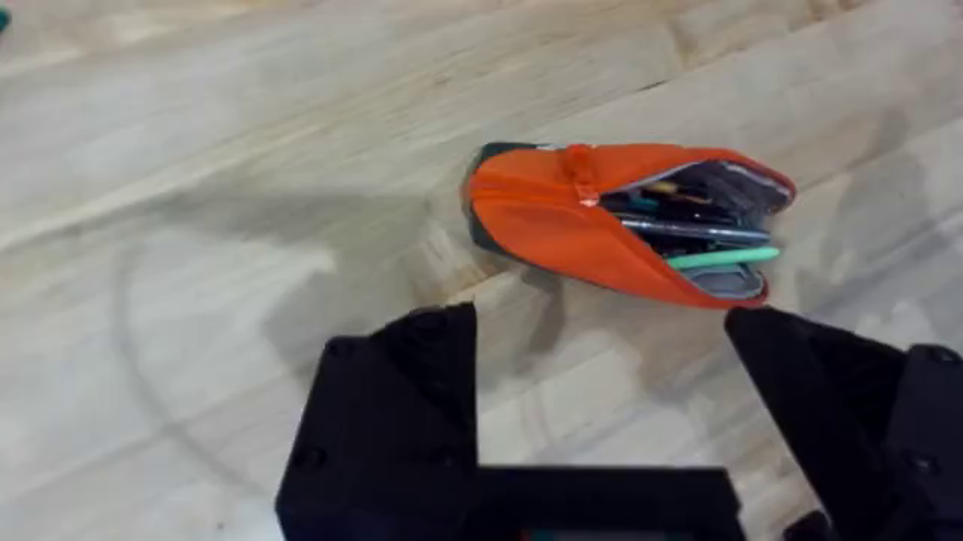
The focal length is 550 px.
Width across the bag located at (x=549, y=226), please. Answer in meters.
0.094
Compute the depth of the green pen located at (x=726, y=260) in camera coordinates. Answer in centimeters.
40.9
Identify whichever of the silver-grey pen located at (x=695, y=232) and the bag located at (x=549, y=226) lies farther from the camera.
silver-grey pen
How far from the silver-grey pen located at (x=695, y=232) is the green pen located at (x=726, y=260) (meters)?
0.034
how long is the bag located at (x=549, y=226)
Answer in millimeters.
232
